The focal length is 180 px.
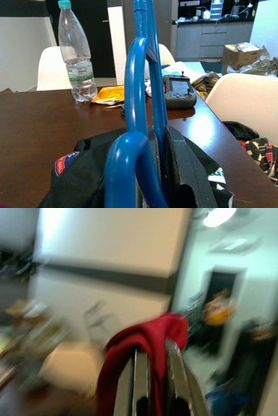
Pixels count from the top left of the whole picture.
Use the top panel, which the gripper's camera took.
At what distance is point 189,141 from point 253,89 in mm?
442

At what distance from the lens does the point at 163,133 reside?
0.098 meters

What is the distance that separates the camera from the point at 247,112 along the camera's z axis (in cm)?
62.9

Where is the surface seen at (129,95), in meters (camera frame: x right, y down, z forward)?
(-0.003, -0.002, 0.063)

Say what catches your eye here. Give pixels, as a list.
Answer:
- black garment [91,173]
- blue hanger [143,95]

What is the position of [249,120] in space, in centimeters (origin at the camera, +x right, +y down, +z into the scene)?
(39.6, 6.6, 62.8)

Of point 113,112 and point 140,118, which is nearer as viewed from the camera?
point 140,118

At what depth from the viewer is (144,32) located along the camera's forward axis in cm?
9.3

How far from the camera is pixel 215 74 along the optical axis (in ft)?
3.855

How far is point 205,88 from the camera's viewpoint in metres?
1.200

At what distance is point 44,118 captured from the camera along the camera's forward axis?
19.57 inches

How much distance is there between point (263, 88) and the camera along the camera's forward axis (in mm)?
595

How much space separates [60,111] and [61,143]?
0.173 metres

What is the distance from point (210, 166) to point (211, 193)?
23.2 centimetres

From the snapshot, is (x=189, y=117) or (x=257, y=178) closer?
(x=257, y=178)

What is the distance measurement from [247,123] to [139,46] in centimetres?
69.0

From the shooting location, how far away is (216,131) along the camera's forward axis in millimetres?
392

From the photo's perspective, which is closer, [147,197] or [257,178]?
[147,197]
